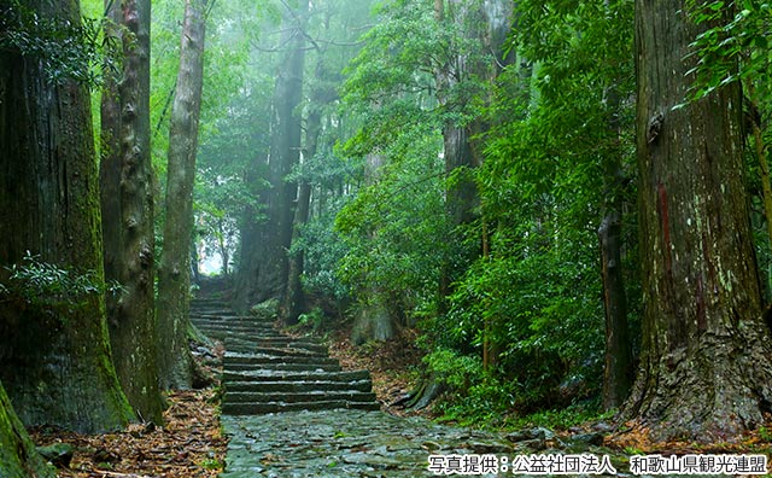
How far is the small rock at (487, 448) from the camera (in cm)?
383.6
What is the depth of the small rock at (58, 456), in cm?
352.3
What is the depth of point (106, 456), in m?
3.973
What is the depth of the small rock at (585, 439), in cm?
394.1
